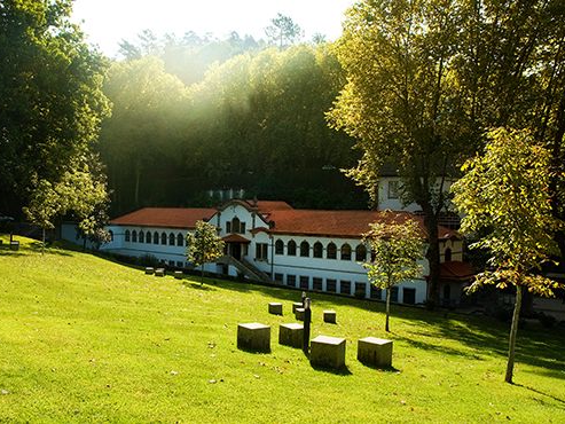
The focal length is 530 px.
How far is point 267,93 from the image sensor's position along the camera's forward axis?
2739 inches

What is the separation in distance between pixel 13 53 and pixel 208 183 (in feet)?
128

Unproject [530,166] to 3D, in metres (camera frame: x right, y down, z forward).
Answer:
(7.36, -1.35, 16.20)

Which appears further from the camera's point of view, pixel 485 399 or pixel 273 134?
pixel 273 134

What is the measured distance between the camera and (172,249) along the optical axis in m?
57.6

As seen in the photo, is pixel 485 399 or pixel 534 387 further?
pixel 534 387

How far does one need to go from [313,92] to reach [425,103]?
104 ft

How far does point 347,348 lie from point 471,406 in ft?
18.1

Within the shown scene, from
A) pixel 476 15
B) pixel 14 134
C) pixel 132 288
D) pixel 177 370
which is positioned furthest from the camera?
pixel 14 134

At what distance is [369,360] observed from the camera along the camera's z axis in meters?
15.7

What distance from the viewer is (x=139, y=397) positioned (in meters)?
9.98

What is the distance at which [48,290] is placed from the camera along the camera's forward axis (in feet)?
69.5

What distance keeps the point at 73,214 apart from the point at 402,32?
41.4 meters

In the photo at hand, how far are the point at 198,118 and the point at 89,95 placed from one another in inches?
1183

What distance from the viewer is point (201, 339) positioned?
15539 mm

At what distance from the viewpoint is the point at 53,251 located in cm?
3802

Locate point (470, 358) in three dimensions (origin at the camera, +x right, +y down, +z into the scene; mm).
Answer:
(7227, 5638, 20817)

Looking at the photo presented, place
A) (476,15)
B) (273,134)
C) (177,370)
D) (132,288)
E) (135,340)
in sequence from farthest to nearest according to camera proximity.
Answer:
(273,134) → (476,15) → (132,288) → (135,340) → (177,370)

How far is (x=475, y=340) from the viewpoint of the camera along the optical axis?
26379 mm

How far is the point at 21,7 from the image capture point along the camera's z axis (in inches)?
1527

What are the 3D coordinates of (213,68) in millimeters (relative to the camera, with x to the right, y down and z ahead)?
(-10227, -21331, 77712)

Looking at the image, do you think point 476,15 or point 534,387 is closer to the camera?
point 534,387

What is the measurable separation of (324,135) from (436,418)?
54.8 meters
